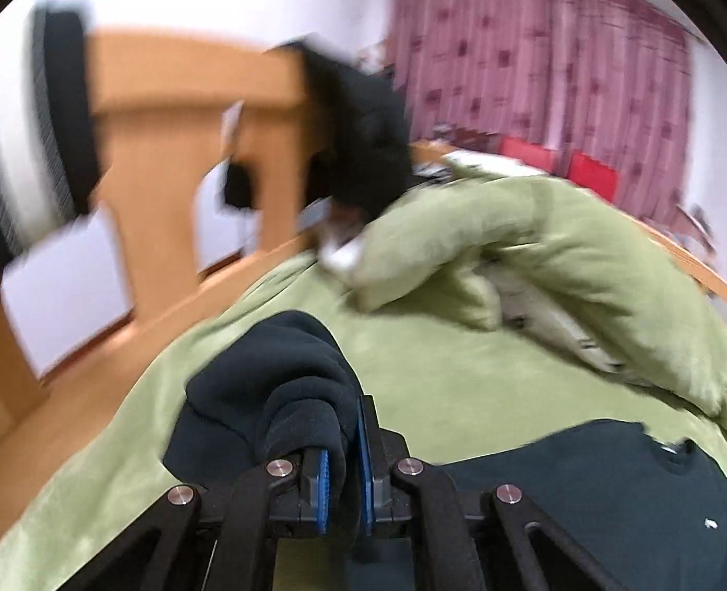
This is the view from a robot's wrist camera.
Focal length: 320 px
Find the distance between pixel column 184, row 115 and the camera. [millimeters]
257 millimeters or so.
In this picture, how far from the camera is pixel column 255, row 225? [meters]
Looks like 0.495 meters.
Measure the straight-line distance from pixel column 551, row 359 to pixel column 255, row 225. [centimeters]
Roughly 53.1 centimeters.
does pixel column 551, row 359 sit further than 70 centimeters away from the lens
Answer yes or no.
No
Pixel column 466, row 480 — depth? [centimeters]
It's about 25.2 centimeters away.
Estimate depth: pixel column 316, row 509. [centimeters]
I'd say 6.2 centimeters.
